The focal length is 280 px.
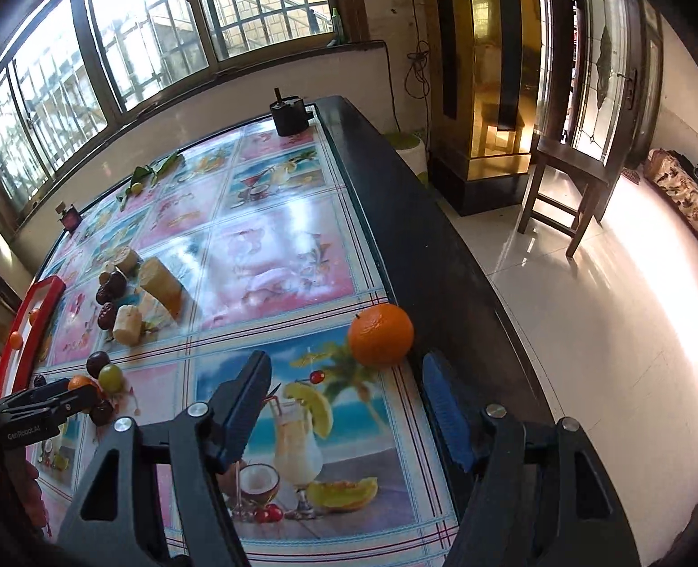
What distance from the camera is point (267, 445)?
12.8 centimetres

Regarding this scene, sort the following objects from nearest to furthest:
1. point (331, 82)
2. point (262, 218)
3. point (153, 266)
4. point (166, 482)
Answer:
1. point (166, 482)
2. point (153, 266)
3. point (262, 218)
4. point (331, 82)

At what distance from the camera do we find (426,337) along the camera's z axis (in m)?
0.154

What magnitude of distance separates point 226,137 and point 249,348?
48.1 centimetres

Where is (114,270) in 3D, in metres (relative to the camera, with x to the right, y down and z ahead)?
(-0.271, -0.016, 0.234)

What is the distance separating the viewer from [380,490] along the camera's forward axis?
0.105m

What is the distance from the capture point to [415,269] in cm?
18.6

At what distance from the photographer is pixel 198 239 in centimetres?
25.6

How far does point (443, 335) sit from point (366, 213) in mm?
126

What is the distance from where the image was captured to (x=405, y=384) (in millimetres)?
141

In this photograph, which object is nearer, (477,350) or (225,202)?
(477,350)

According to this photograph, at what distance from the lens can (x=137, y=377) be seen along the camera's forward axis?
0.538ft

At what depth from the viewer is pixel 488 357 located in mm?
139

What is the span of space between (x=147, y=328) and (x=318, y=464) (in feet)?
0.610

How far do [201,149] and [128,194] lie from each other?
182 millimetres

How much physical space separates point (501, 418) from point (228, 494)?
0.461 ft

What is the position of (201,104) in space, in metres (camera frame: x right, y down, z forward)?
(-0.638, -0.783, 0.891)

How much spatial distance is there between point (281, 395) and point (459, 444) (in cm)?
10.7

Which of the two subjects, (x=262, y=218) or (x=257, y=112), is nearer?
(x=262, y=218)

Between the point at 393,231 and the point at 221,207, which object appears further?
the point at 221,207

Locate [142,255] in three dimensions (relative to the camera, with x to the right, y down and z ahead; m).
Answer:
(-0.244, -0.033, 0.261)

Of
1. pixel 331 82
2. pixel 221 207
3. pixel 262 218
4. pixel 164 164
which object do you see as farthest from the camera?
pixel 331 82

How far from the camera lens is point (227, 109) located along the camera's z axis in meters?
0.954
